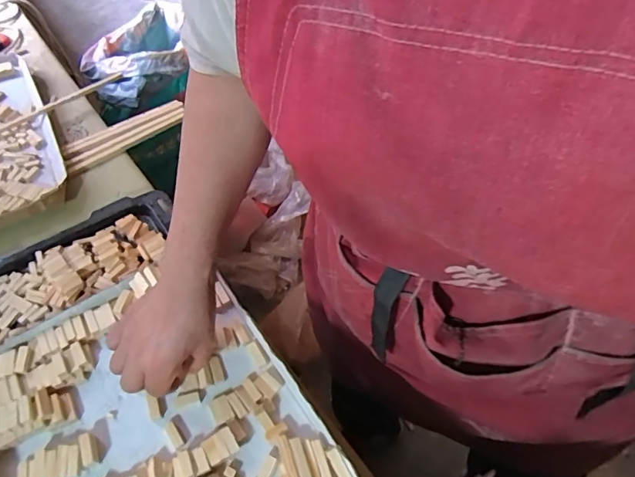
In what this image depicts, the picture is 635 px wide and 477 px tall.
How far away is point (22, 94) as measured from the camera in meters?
0.825

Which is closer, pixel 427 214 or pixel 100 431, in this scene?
pixel 427 214

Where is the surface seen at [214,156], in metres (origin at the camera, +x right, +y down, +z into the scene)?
(-0.092, -0.072, 0.393)

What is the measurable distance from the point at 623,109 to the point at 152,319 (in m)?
0.367

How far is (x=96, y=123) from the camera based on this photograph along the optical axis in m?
0.803

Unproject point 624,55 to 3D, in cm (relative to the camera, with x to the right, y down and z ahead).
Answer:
(10.1, -6.1, 17.2)

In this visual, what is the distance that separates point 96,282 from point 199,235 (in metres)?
0.259

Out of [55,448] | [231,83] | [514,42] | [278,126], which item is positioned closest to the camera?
[514,42]

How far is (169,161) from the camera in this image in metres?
1.278

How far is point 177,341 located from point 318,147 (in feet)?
0.809

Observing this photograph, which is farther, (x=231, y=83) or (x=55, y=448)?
(x=55, y=448)

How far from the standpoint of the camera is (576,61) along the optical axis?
0.591 feet

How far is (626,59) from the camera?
173 millimetres

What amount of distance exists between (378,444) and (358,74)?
105.4 centimetres

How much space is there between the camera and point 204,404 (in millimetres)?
468

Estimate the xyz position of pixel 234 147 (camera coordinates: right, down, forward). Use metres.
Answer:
(-0.075, -0.081, 0.398)

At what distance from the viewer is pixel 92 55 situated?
1.181 metres

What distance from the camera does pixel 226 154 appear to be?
39.7 cm

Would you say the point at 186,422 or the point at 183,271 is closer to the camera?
the point at 183,271

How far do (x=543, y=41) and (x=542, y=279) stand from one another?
111 mm

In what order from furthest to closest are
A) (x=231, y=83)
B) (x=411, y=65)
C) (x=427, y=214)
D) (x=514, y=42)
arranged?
1. (x=231, y=83)
2. (x=427, y=214)
3. (x=411, y=65)
4. (x=514, y=42)

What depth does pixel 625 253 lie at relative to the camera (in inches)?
8.49

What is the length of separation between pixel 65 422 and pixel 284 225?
97.8 centimetres
